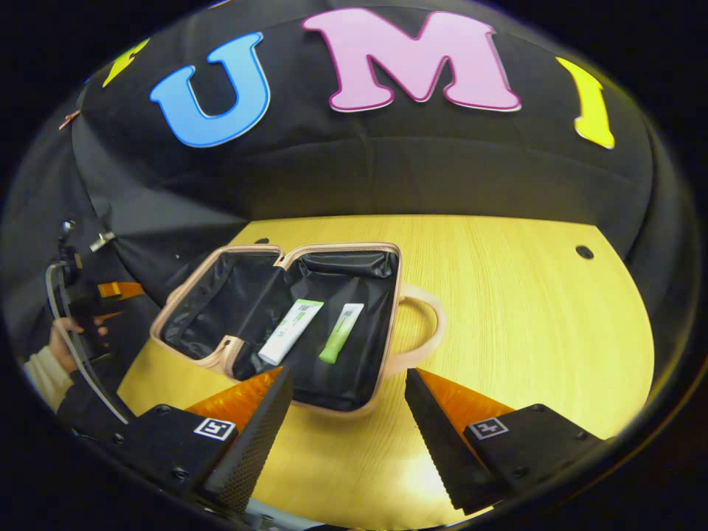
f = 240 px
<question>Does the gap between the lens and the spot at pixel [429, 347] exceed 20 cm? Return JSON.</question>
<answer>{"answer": true}</answer>
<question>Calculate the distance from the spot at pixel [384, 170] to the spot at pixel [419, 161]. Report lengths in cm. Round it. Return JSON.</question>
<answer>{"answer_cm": 8}</answer>
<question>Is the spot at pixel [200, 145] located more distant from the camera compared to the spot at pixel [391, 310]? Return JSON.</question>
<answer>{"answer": true}</answer>
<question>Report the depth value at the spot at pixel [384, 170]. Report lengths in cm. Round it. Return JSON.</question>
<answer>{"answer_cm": 47}</answer>
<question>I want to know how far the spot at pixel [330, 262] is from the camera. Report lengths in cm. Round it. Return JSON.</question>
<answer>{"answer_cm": 46}</answer>
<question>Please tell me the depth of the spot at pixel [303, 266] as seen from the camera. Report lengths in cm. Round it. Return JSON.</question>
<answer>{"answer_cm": 49}</answer>
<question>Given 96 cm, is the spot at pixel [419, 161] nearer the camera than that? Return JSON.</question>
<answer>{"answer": true}</answer>
